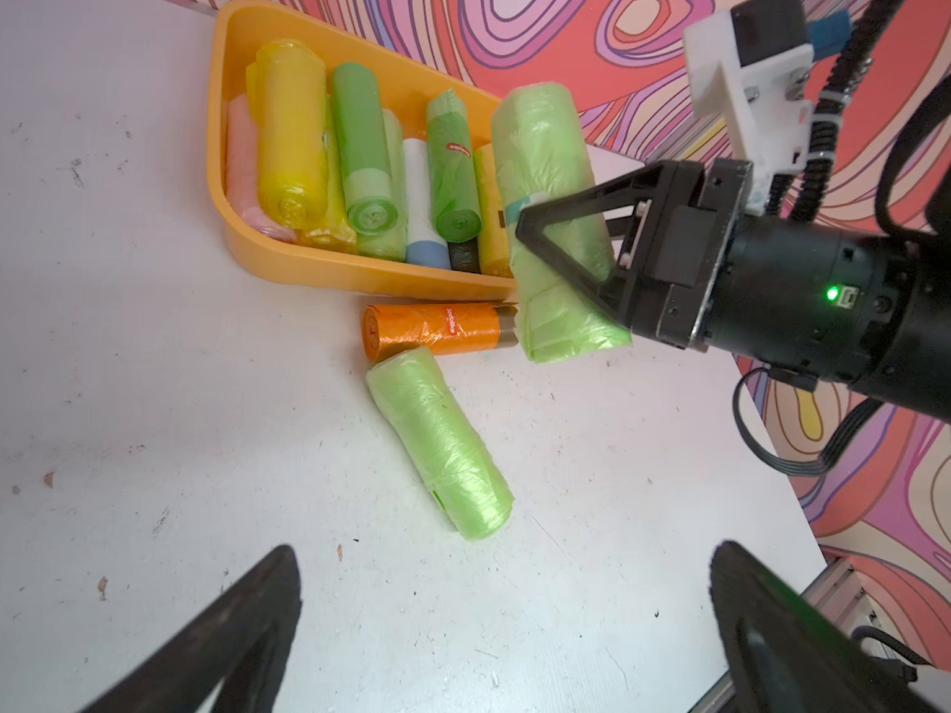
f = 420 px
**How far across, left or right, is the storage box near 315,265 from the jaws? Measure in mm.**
Left: 133 mm.

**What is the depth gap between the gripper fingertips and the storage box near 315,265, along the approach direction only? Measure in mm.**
226 mm.

